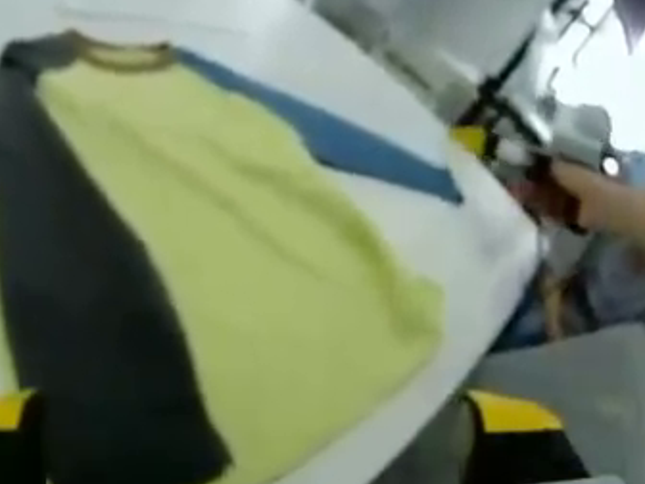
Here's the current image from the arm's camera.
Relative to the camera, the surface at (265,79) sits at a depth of 0.52 m.
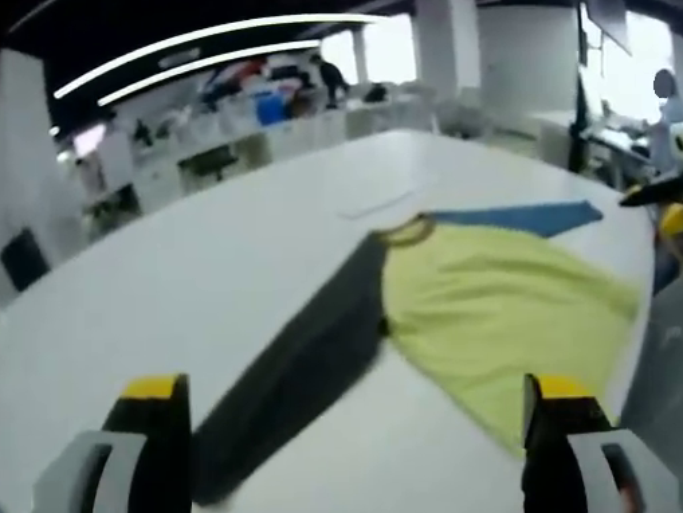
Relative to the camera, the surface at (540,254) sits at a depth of 0.38 m.
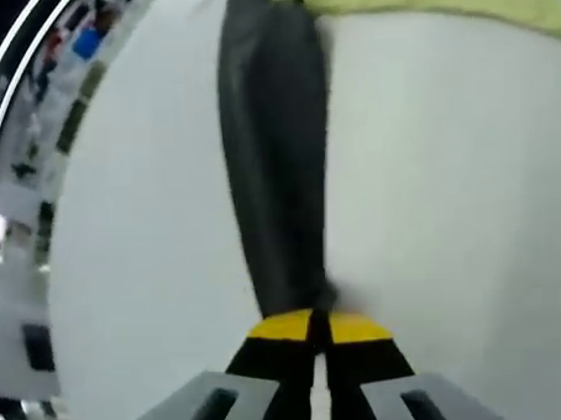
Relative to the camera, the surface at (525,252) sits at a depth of 0.09 m.
